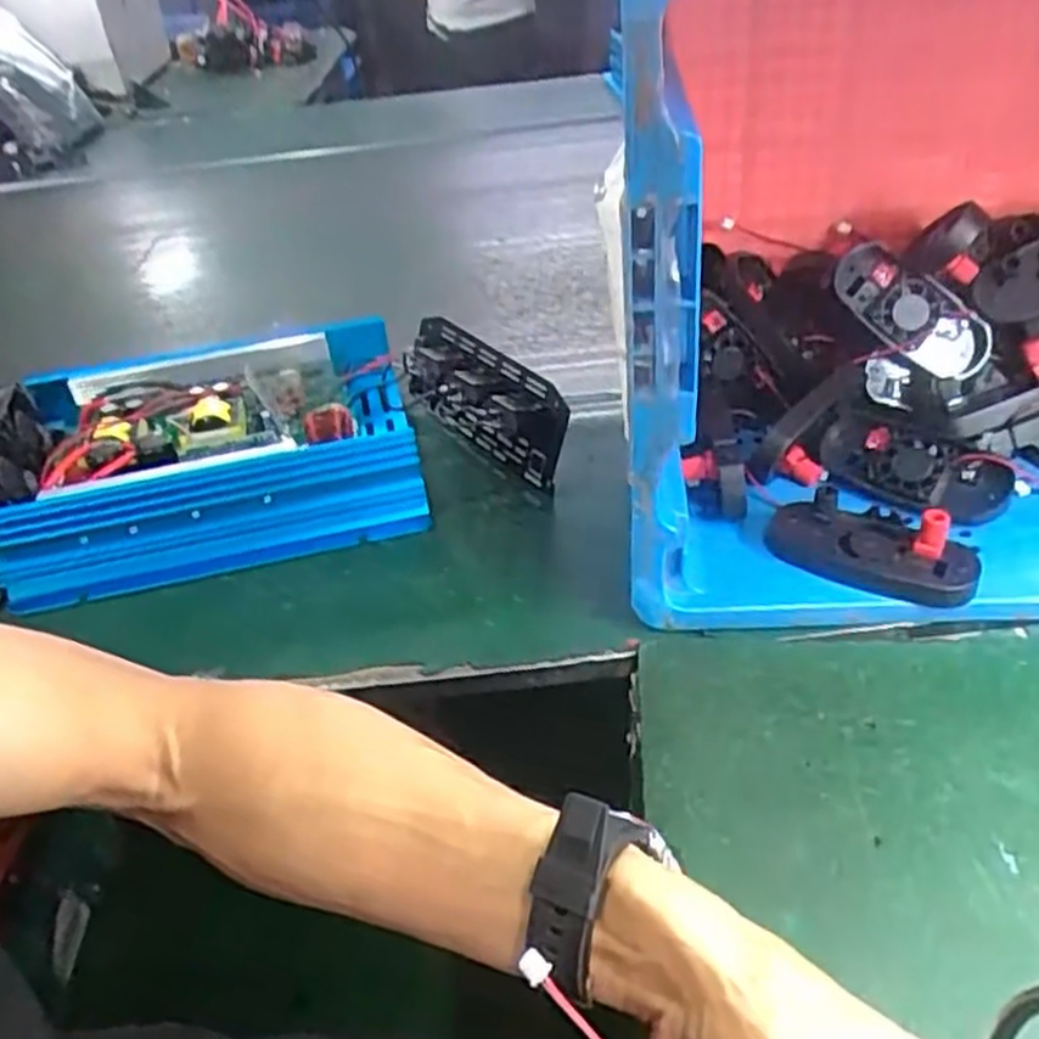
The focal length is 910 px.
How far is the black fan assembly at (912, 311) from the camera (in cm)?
63.8
